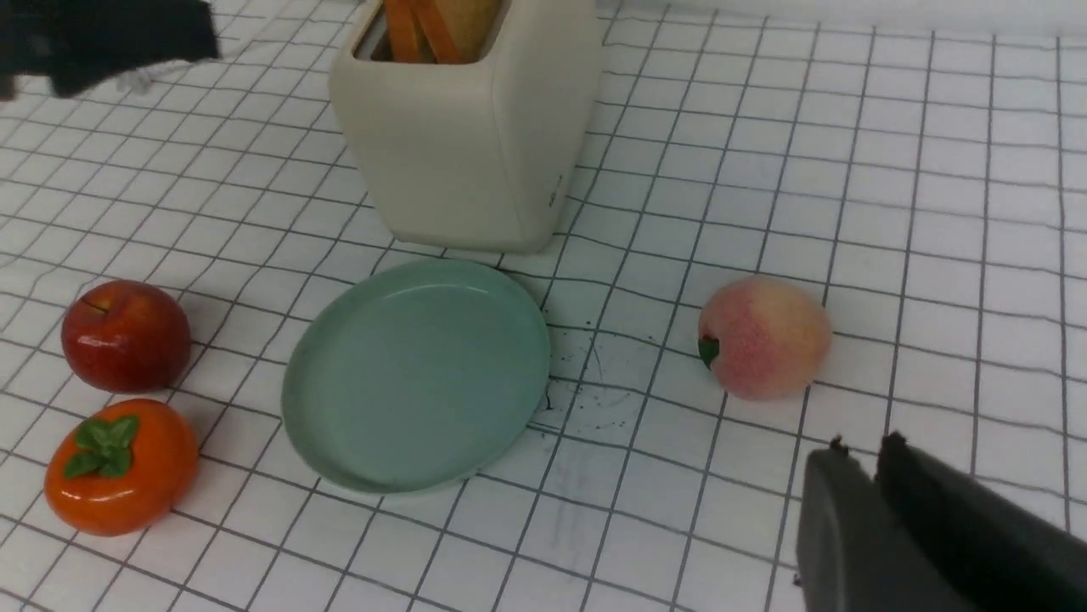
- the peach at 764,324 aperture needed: 7.6 cm
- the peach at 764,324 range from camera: 44.4 cm
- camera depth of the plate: 54.9 cm
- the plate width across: 18.8 cm
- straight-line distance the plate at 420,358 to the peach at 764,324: 24.2 cm
